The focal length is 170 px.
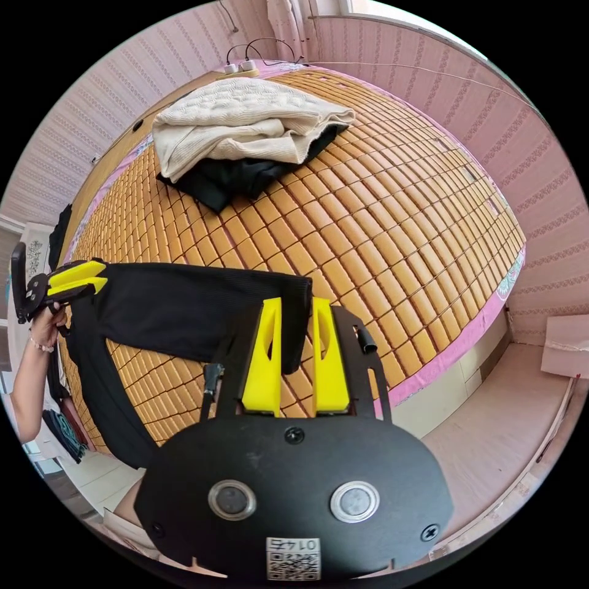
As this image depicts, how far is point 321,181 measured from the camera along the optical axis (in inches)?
6.86

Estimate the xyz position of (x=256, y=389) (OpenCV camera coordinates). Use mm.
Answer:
(-16, 36, 63)

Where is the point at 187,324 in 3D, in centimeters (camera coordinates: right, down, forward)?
(-12.8, 2.8, 17.9)

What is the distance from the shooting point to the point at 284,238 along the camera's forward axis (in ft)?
0.564

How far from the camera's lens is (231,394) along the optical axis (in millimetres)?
60

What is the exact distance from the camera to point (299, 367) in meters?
0.161

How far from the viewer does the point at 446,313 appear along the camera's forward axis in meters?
0.145

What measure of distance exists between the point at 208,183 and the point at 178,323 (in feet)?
0.579

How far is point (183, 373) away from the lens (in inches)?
6.95

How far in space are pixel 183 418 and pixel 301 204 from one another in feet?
1.023

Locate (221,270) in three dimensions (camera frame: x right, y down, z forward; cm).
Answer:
(-8.0, -3.3, 17.4)

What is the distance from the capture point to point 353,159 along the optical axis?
0.568 feet

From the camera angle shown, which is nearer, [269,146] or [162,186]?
[269,146]

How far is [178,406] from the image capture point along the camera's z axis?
0.174m

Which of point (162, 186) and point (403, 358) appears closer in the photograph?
point (403, 358)

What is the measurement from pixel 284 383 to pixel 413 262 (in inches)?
7.25

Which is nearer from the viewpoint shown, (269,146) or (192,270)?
(269,146)

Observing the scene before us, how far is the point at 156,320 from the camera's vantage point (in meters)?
0.184

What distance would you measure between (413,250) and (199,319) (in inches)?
9.83

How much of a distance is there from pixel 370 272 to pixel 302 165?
15.9 cm

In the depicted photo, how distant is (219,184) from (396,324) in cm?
24.8
